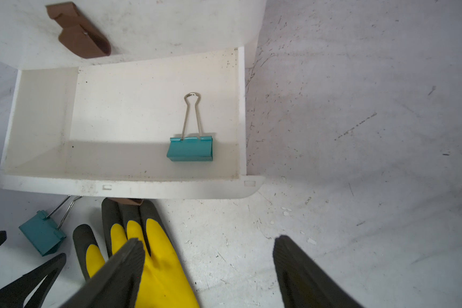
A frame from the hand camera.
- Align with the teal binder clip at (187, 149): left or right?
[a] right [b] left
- [b] left
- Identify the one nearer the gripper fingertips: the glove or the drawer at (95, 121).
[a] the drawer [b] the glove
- [b] the glove
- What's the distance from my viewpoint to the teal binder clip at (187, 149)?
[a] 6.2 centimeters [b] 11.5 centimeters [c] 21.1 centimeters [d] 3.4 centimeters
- [c] 21.1 centimeters
